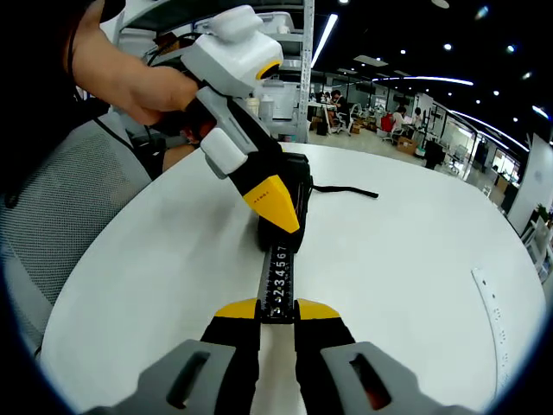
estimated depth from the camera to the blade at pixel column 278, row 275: 0.13 m
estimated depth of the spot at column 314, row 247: 0.19 m
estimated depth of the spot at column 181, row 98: 0.11 m
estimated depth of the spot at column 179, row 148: 0.98 m
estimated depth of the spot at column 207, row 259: 0.17 m
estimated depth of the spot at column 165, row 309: 0.12 m
